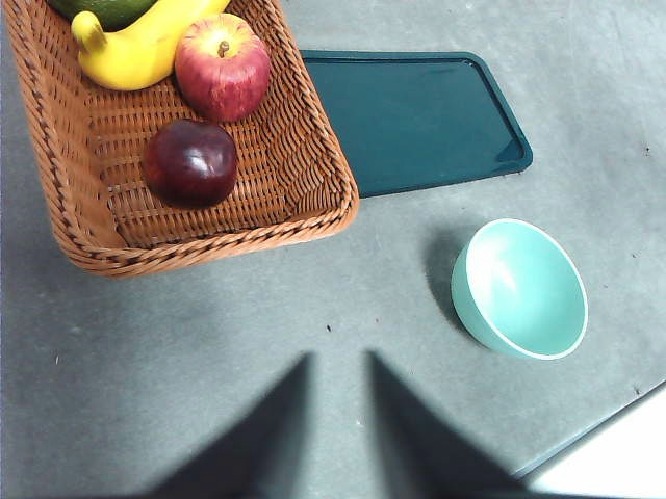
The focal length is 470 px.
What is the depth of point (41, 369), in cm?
28.4
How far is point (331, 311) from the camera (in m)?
0.373
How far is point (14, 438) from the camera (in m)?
0.266
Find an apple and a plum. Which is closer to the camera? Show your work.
Apple: at (224, 64), depth: about 33.6 cm
Plum: at (189, 162), depth: about 30.3 cm
Comparison: 30.3 < 33.6
Answer: plum
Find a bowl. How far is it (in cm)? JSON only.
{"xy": [520, 288], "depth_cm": 45.6}
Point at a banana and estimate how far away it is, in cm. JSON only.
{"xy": [141, 47], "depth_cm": 33.2}
